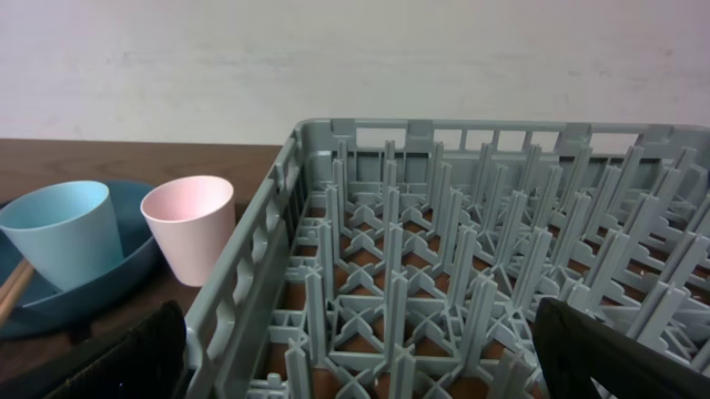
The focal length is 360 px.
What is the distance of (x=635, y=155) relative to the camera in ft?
1.264

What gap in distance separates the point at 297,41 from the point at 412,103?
198 millimetres

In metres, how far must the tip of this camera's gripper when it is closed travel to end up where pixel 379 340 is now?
0.190

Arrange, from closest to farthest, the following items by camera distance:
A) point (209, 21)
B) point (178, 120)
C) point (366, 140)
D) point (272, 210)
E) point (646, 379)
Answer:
point (646, 379)
point (272, 210)
point (366, 140)
point (209, 21)
point (178, 120)

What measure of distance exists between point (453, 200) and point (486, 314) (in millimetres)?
113

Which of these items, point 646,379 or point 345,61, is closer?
point 646,379

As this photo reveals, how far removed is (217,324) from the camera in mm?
213

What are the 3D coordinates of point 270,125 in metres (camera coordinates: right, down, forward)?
(-0.138, -0.122, 0.611)

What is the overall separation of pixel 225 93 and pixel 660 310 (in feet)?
1.965

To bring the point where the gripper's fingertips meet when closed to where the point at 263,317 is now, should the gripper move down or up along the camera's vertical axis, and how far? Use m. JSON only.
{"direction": "down", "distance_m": 0.055}

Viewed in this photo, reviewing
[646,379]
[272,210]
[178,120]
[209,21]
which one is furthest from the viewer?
[178,120]

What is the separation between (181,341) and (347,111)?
1.718ft

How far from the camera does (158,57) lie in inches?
22.41

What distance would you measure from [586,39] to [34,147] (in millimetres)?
904

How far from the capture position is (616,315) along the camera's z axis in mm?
284

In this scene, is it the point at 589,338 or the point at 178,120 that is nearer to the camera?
the point at 589,338

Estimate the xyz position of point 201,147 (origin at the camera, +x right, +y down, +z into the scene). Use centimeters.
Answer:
(-25.8, -8.6, 61.6)

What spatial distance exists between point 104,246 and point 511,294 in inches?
13.86

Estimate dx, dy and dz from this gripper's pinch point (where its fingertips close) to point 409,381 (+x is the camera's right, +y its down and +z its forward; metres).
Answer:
(0.036, 0.079, 0.126)

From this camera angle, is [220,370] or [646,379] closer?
[646,379]

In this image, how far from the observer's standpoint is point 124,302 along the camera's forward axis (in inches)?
12.45

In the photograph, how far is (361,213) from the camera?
0.408 meters

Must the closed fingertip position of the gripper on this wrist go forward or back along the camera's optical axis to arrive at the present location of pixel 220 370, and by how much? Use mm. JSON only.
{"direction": "forward", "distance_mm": 106}

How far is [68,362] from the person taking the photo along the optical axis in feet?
0.209

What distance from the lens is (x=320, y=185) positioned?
0.451 meters

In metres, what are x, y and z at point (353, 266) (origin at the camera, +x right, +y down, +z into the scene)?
(0.001, 0.065, 0.341)

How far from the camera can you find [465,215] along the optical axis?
1.337ft
